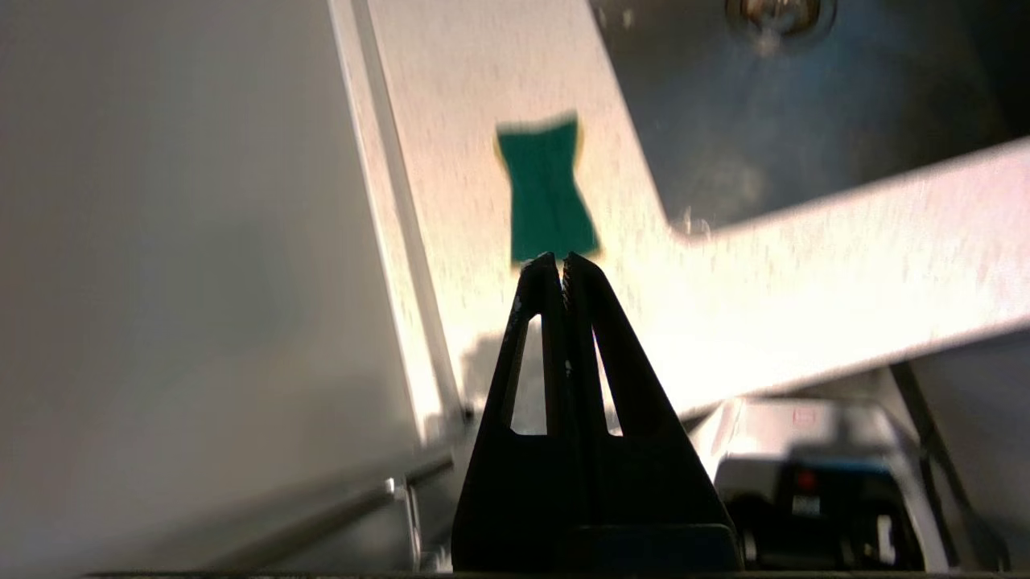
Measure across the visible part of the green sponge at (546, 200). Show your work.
True size ≈ 8.2 cm
Edges: (536, 131), (555, 254)
Size in pixels = √((555 − 536)² + (254 − 131)²) = 124 px
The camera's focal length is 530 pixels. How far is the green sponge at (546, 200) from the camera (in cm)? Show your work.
Distance from the camera = focal length × true size / size in pixels = 530 × 8.2 / 124 = 35.0 cm
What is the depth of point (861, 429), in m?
0.831
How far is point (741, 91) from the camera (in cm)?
57.4
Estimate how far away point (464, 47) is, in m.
0.378
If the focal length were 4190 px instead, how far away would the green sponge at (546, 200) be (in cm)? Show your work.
Distance from the camera = focal length × true size / size in pixels = 4190 × 8.2 / 124 = 277.1 cm
